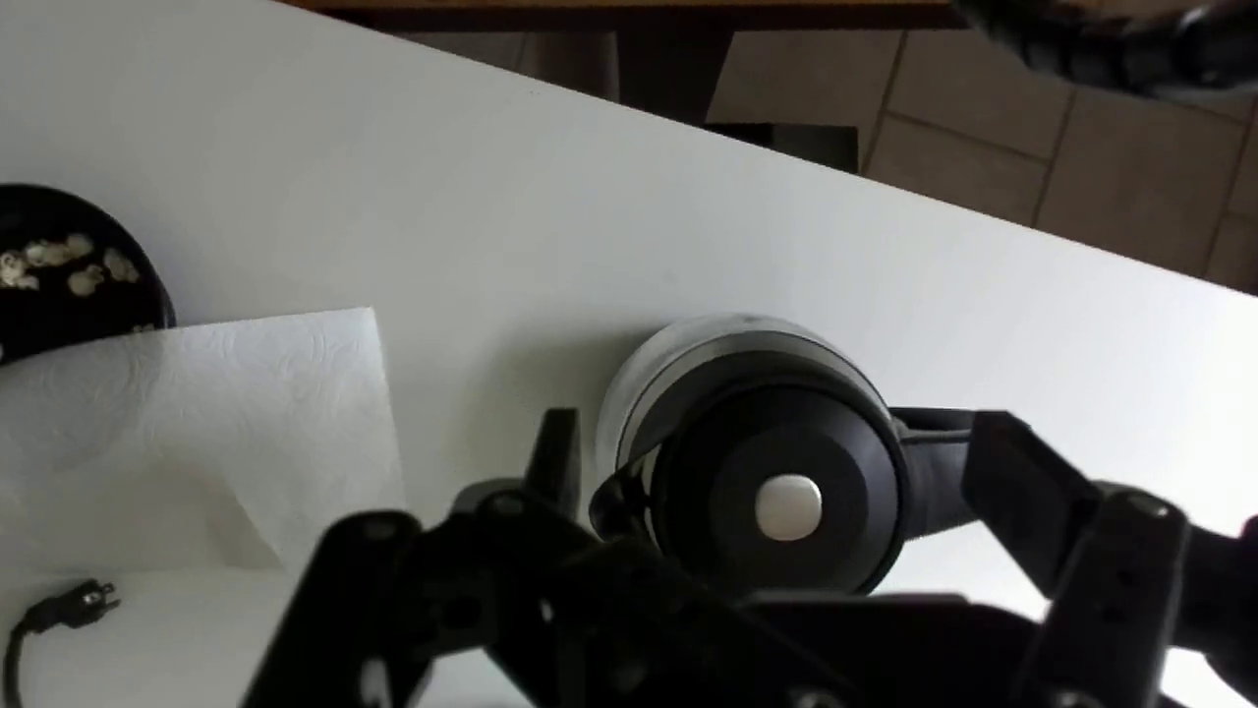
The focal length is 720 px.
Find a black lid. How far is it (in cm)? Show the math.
Location: (779, 429)
Endpoints: (652, 486), (899, 488)
Size in the image = √((899 − 652)² + (488 − 486)²) = 247 px
Actual size ≈ 9.8 cm
Depth = focal length × actual size ÷ size in the image = 720 × 9.8 ÷ 247 = 28.6 cm
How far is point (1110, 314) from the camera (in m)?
0.495
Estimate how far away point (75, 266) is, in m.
0.485
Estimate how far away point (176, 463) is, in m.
0.461
